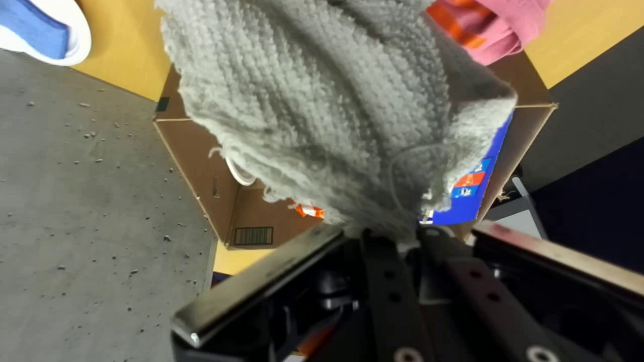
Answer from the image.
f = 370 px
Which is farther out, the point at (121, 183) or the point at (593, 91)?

The point at (593, 91) lies farther out.

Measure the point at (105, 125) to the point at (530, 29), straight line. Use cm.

Straight line: 67.8 cm.

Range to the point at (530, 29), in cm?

About 25.2 cm.

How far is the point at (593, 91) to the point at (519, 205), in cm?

Looks like 84.7 cm.

